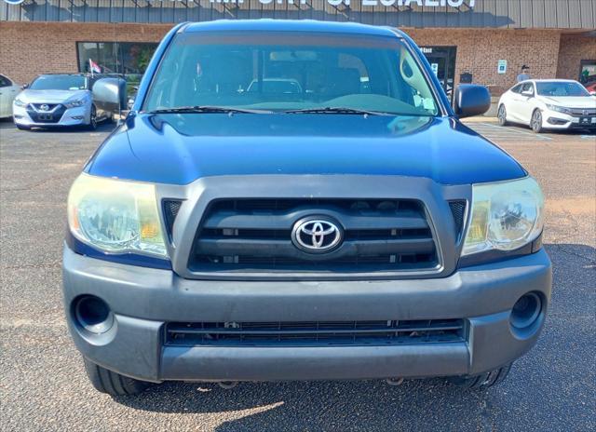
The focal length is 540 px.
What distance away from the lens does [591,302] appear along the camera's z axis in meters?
3.82

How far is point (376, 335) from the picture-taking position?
6.75 feet

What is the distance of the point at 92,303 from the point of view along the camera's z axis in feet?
6.87

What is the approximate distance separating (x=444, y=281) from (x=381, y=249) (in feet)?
0.86

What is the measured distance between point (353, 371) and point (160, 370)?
71 centimetres

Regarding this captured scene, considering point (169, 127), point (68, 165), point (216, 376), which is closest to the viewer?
point (216, 376)

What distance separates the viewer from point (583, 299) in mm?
3871

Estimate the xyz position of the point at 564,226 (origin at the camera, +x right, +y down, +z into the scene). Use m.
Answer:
(2.84, 0.11, 5.76)

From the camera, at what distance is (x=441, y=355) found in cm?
201

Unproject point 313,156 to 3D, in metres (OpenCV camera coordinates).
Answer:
(0.06, -0.23, 2.13)

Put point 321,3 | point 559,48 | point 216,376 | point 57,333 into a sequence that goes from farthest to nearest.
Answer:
point 559,48 → point 321,3 → point 57,333 → point 216,376

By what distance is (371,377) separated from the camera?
2.03 m

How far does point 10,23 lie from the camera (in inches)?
814

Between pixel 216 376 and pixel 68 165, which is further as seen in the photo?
pixel 68 165

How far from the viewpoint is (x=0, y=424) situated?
243 cm

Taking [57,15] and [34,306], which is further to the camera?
[57,15]

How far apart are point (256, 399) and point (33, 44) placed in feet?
74.0

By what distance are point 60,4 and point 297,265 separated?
2070 centimetres

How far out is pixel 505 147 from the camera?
479 inches

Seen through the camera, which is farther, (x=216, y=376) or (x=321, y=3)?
(x=321, y=3)

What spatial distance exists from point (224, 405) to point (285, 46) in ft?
7.18

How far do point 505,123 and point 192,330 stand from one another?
17.6m

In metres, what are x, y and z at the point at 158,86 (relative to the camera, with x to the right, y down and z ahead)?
(-0.83, -0.78, 3.25)
